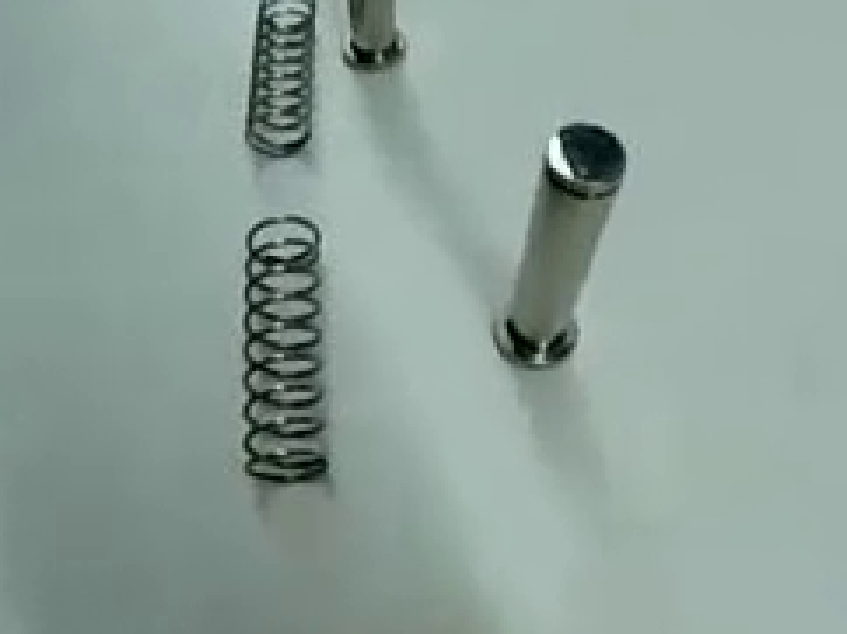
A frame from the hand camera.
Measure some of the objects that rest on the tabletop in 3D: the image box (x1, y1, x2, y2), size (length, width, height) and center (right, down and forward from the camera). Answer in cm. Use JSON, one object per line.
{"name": "silver metal pin", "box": [494, 123, 626, 368], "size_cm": [1.3, 1.1, 5.8], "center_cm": [2.1, -0.8, 12.3]}

